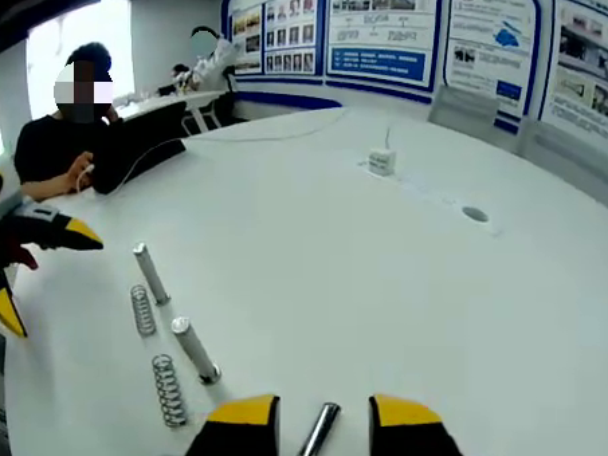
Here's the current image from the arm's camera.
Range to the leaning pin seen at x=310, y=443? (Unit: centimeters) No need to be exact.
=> Roughly 12 centimeters from the viewpoint.
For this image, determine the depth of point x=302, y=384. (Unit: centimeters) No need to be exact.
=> 16 centimeters, roughly.
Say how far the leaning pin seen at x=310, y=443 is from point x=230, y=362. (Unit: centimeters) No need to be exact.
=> ~8 centimeters
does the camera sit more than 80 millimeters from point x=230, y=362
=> yes
